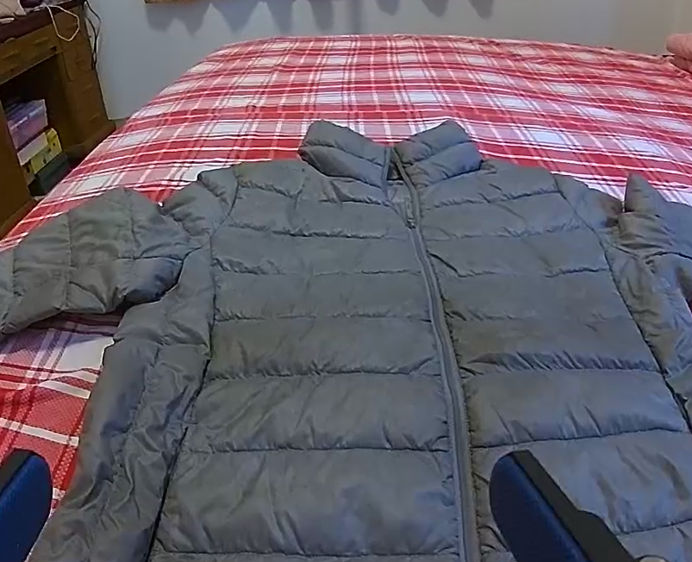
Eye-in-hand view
Camera distance of the spot at (601,222)? Roughly is fine.
=> 51 cm
Looking at this photo, is the spot at (198,542) farther from the camera than the spot at (391,228)?
=> No
Which is the more faraway one, the spot at (289,46) or the spot at (86,498)?
=> The spot at (289,46)
What's the spatial distance between the spot at (86,498) and the spot at (688,141)? Roughly is fine.
=> 96 cm
does the camera sit more than 100 cm from the spot at (688,141)
=> No
